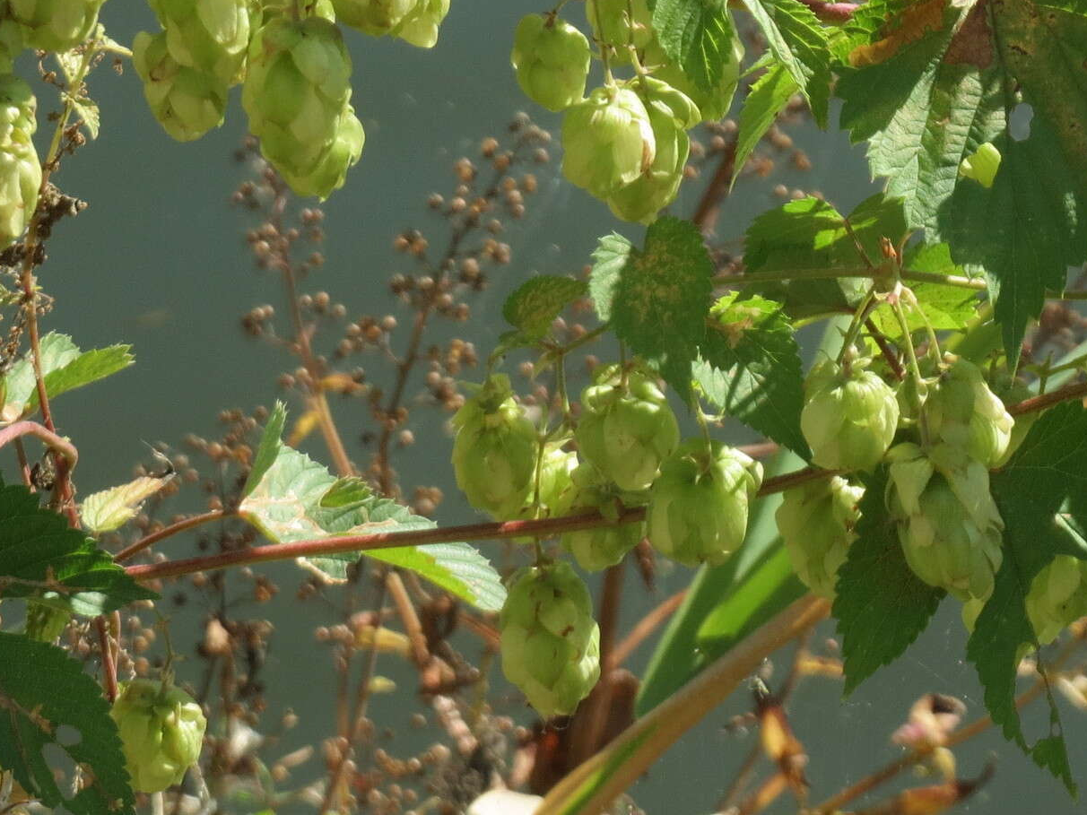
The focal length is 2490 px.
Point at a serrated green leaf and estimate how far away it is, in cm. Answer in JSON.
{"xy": [359, 513], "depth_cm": 64.2}
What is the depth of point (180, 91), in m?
0.488
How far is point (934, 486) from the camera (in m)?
0.540
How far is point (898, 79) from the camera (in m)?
0.535
